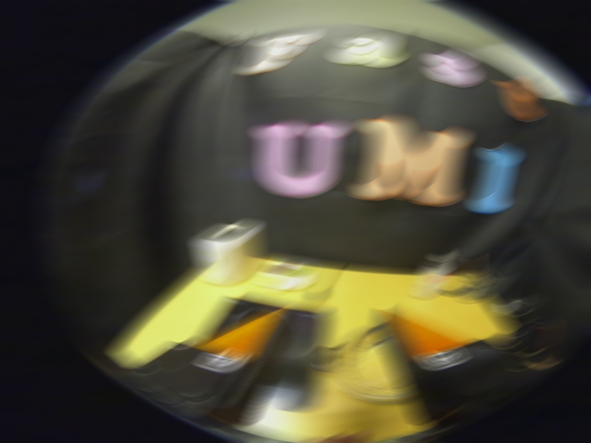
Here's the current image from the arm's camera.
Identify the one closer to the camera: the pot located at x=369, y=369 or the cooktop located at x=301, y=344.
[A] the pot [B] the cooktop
A

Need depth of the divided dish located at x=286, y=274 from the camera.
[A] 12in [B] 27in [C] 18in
B

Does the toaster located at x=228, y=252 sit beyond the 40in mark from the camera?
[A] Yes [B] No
B

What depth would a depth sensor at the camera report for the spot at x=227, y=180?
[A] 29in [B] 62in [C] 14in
A

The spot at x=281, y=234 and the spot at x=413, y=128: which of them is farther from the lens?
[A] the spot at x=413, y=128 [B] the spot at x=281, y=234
B

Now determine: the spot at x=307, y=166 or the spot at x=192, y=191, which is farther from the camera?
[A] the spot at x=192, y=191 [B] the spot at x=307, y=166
A

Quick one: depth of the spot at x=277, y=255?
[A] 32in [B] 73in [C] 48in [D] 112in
A

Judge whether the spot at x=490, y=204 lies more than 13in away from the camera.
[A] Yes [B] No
A

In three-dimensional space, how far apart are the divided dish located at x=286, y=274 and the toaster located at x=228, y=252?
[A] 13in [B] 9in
B

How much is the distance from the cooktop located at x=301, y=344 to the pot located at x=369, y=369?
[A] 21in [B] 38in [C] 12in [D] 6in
D

